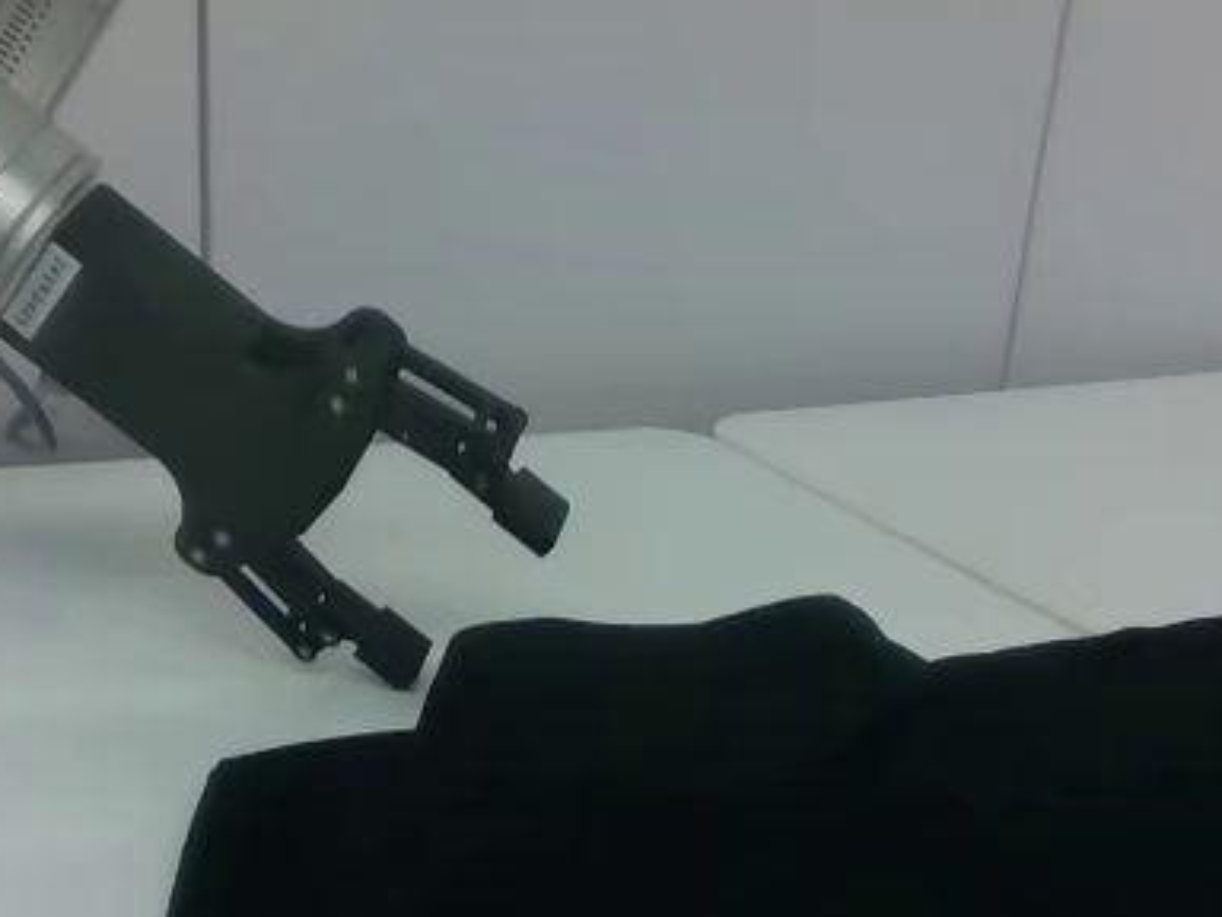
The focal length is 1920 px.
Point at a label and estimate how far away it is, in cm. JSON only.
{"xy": [52, 272], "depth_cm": 48.8}
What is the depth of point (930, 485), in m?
0.74
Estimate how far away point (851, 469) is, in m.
0.76
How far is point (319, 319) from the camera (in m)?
0.78
